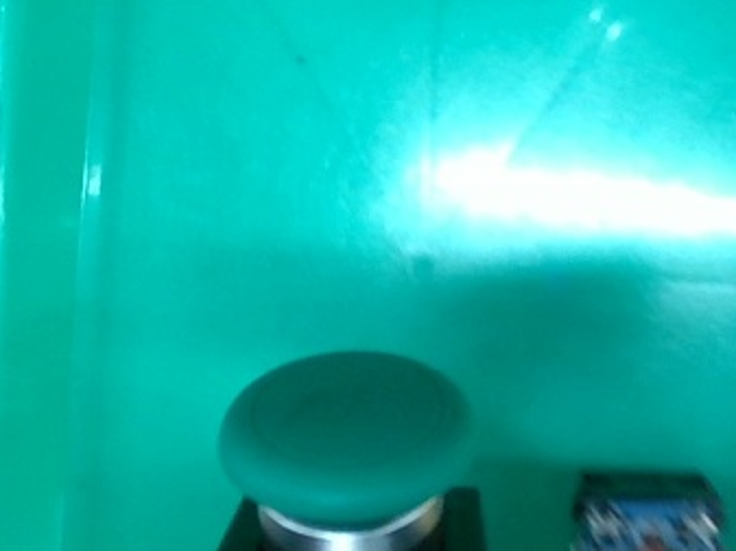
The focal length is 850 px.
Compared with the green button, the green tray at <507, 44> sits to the right in the photo.
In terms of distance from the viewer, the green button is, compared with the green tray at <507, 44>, closer.
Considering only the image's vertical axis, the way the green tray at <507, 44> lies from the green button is up.
